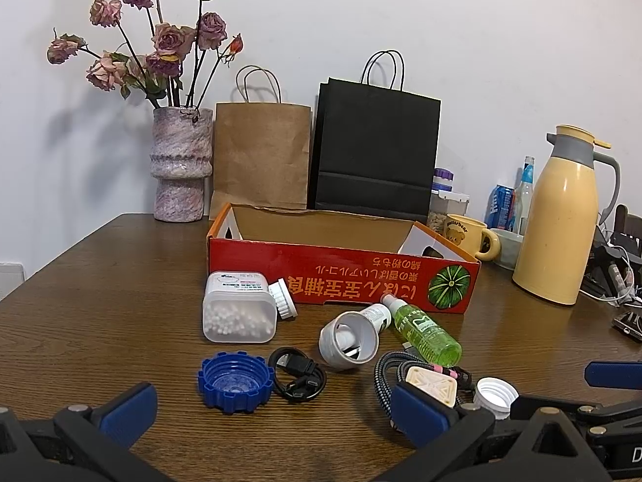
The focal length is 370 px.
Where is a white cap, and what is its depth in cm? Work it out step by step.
Location: (280, 289)
Opposite edges: (275, 283), (291, 317)
Apparent span = √((291 - 275)² + (317 - 283)²) = 38 px
Physical span ≈ 3.8 cm
Distance = focal length · physical span / apparent span = 370 · 3.8 / 38 = 37.0 cm
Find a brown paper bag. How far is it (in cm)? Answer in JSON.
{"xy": [261, 141], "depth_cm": 72.7}
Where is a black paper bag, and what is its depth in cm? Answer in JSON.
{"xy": [376, 136], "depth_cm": 68.2}
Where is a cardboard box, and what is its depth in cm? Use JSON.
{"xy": [330, 256], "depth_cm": 39.2}
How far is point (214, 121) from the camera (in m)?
0.741
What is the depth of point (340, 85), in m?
0.644
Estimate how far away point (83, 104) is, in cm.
71.7
